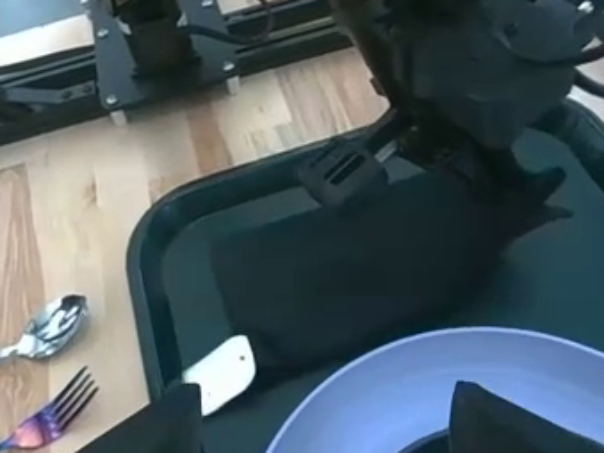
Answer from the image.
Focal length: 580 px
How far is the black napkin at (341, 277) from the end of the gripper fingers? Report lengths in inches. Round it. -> 12 in
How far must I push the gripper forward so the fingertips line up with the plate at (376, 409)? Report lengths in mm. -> 193 mm
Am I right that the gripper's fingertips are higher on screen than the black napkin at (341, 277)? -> No
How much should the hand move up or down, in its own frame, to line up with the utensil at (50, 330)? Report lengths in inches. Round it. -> Down: 4 in
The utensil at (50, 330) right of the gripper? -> No
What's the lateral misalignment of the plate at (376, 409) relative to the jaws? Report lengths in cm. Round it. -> Right: 5 cm
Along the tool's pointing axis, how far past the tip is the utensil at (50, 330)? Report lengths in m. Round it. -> 0.27 m
